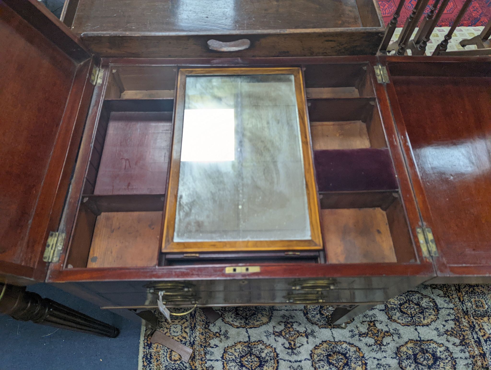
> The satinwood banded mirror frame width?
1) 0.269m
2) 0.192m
1) 0.269m
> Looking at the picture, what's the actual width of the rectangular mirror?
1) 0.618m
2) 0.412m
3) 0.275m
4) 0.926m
3) 0.275m
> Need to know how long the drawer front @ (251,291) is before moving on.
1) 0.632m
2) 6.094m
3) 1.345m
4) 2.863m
1) 0.632m
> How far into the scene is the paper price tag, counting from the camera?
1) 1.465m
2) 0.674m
2) 0.674m
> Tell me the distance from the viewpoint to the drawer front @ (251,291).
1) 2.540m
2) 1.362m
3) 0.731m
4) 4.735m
3) 0.731m
